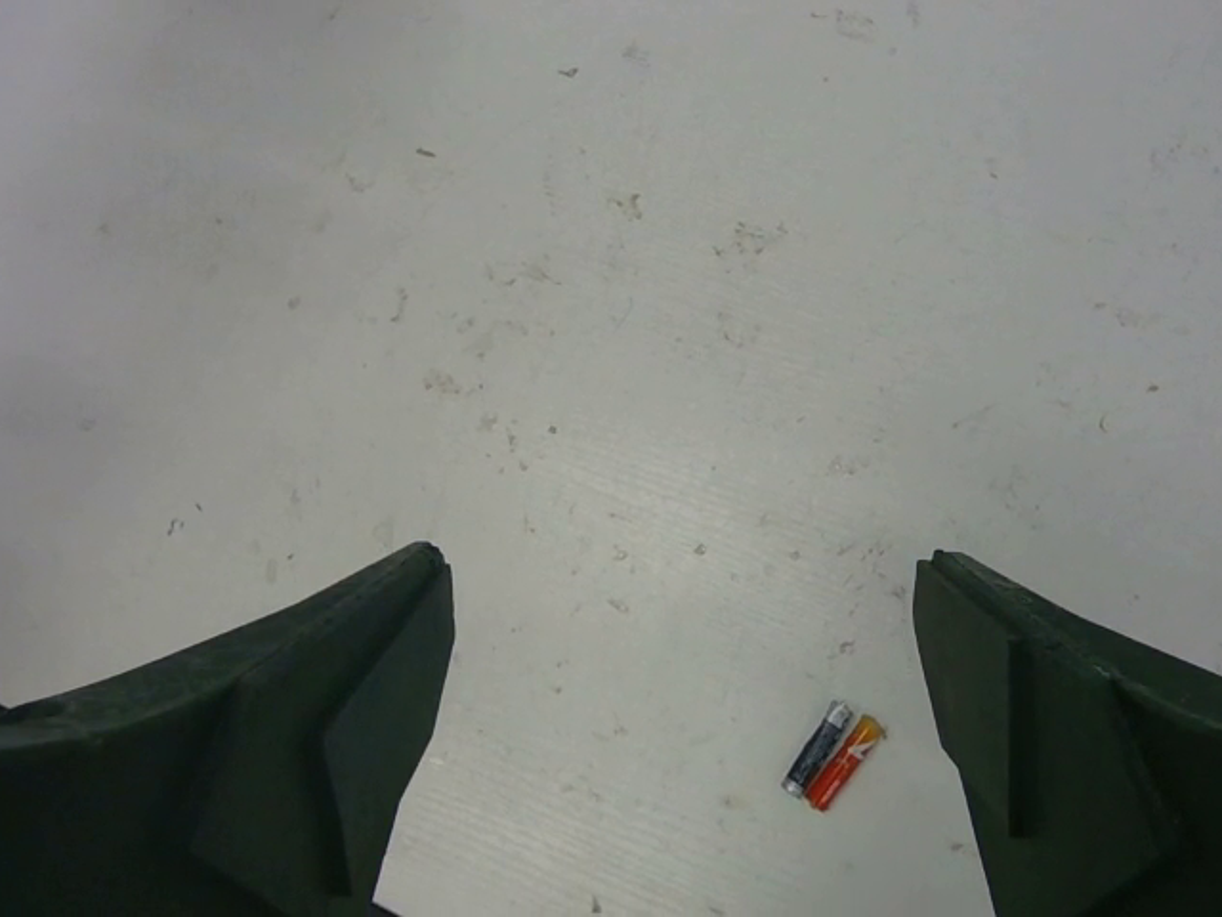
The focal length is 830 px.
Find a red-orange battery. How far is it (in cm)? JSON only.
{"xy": [863, 736], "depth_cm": 34.3}
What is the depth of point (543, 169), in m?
0.448
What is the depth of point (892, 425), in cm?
38.7
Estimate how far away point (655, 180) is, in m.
0.438
